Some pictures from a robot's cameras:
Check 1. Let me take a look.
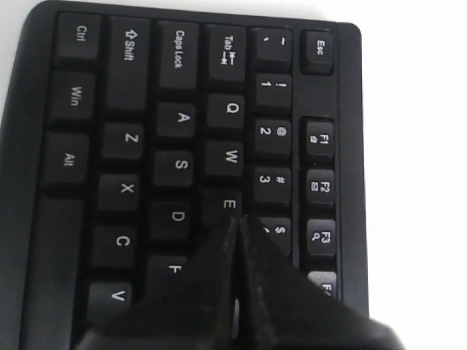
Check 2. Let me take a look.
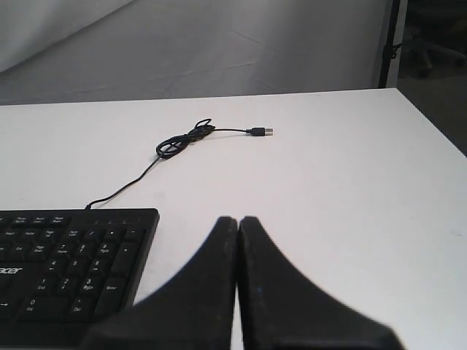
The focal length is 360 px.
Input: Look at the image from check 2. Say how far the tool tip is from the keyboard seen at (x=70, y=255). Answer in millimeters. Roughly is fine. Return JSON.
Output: {"value_mm": 262}
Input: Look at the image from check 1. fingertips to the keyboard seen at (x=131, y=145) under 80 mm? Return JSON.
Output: {"value": true}
